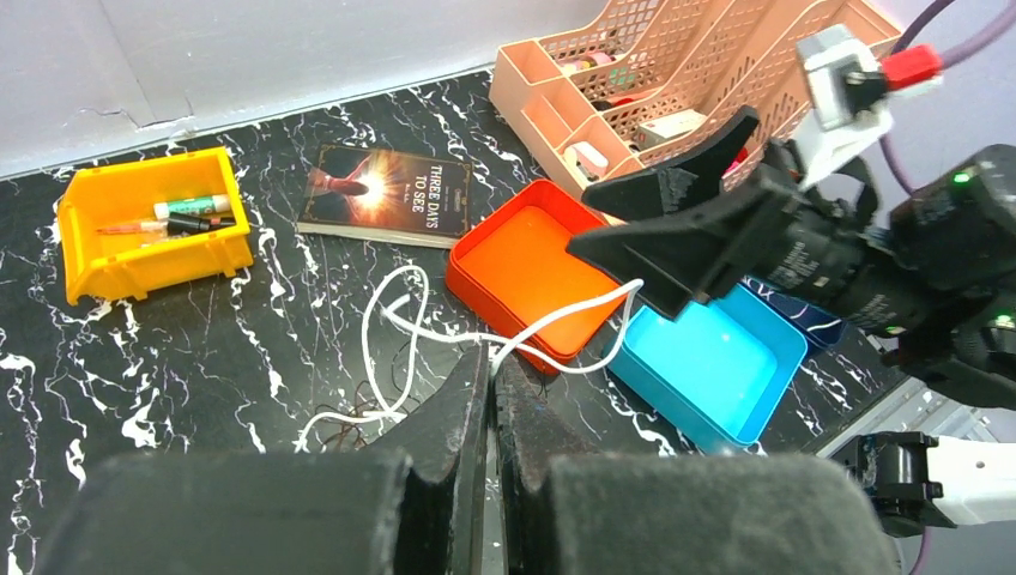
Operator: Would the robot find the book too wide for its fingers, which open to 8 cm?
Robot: Yes
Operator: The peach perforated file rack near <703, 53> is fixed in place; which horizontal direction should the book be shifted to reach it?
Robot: Right
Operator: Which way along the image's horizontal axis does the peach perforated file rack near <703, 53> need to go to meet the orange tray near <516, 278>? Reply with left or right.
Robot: Left
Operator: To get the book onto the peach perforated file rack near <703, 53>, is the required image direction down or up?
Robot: Up
